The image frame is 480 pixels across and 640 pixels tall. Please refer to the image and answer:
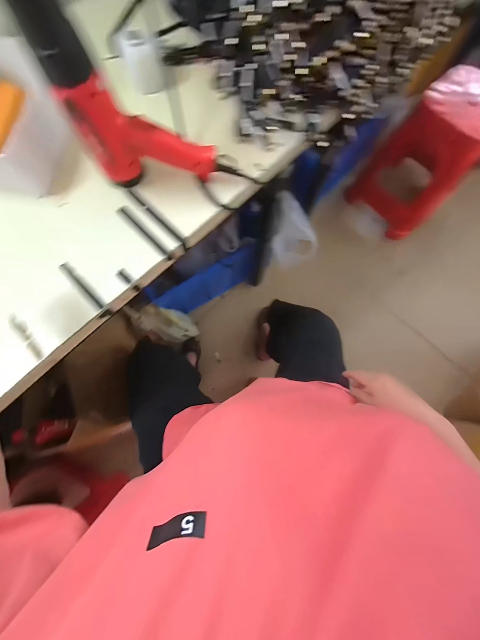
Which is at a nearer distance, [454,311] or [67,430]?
[67,430]

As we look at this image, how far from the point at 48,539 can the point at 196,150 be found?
0.485 metres

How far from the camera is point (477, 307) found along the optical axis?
1.066 metres

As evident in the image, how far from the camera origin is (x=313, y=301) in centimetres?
202.1

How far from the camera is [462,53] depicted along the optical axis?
1.247m

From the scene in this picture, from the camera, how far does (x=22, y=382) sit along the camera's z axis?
0.344m

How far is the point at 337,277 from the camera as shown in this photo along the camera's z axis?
1754 mm

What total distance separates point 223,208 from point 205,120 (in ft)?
0.623

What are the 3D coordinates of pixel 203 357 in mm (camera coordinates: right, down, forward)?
(-160, 168, 1080)

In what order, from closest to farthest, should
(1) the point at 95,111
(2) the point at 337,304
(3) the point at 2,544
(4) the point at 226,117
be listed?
(3) the point at 2,544 → (1) the point at 95,111 → (4) the point at 226,117 → (2) the point at 337,304

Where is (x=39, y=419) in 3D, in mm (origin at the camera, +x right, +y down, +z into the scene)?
(-561, 278, 684)

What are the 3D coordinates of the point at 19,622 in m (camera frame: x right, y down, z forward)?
(-0.121, 0.166, 0.133)

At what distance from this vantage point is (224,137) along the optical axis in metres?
0.438

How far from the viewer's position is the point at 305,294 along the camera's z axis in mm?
2053

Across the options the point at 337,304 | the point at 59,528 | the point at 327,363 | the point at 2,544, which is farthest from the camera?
the point at 337,304

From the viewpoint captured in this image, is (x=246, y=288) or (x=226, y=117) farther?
(x=246, y=288)

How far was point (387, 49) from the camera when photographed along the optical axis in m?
0.431

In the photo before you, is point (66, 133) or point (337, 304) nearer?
point (66, 133)

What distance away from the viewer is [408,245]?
4.166ft

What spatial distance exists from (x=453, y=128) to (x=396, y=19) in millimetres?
668

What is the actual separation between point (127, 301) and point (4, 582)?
307mm

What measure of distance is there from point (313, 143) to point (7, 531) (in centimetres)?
63.8

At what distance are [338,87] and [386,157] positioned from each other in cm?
93.1
